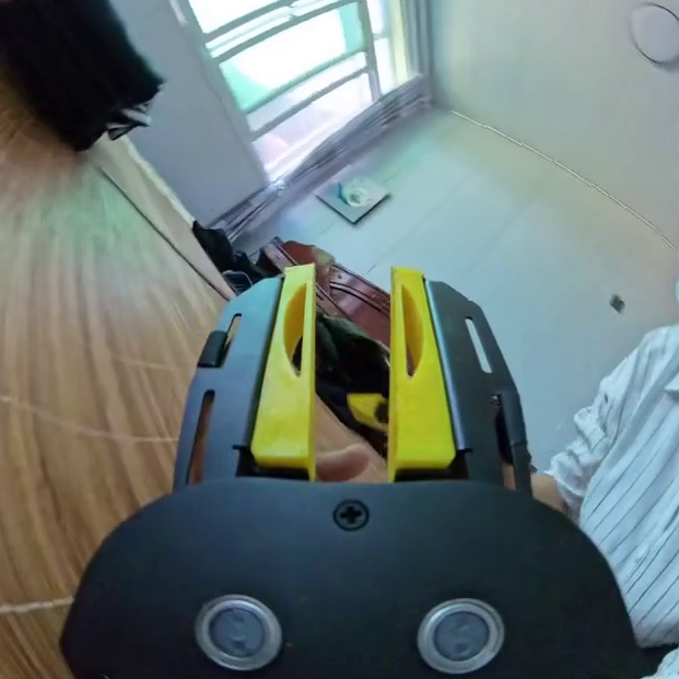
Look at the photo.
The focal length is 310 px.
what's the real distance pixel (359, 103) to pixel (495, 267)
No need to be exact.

229 cm

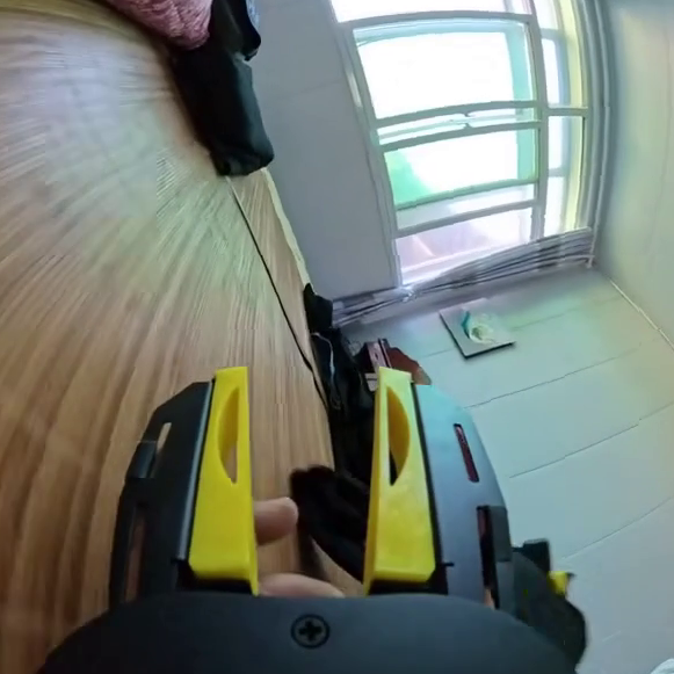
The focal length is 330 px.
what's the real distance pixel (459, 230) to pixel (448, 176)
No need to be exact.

54 cm

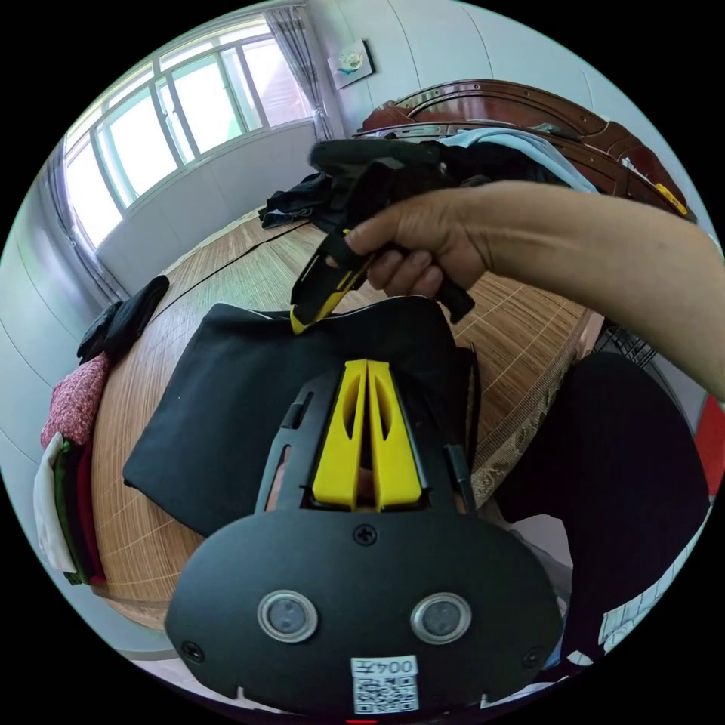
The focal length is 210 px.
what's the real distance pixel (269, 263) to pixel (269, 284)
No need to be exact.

12 cm

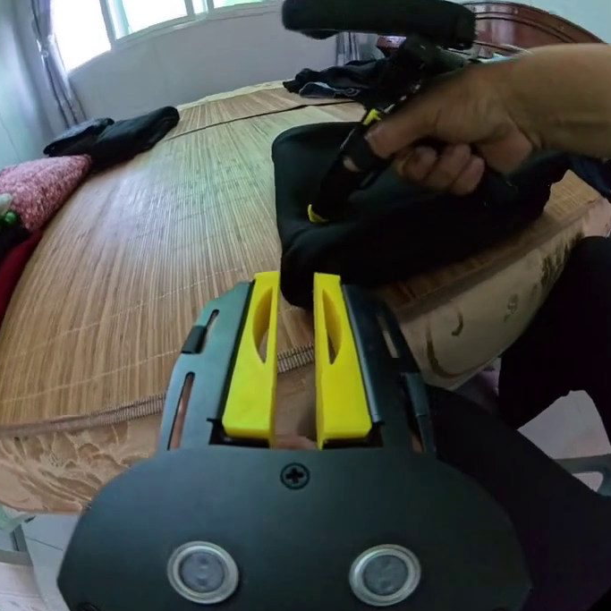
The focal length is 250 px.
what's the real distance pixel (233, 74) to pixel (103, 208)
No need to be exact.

230 cm

